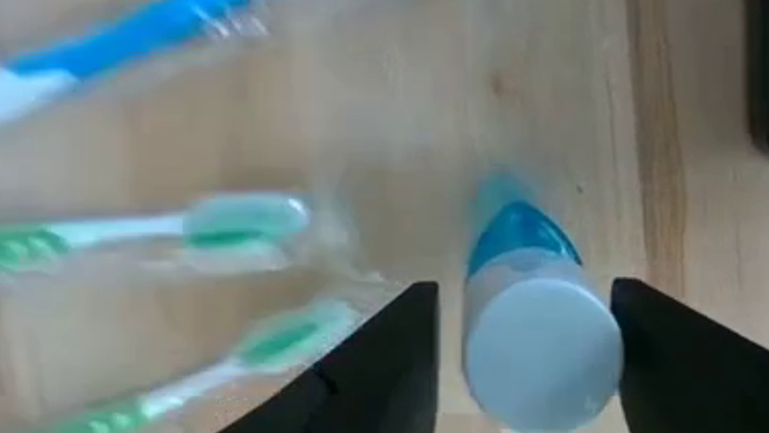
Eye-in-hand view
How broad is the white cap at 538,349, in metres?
Looks like 0.021 m.
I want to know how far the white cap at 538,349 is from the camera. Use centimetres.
8.8 cm.
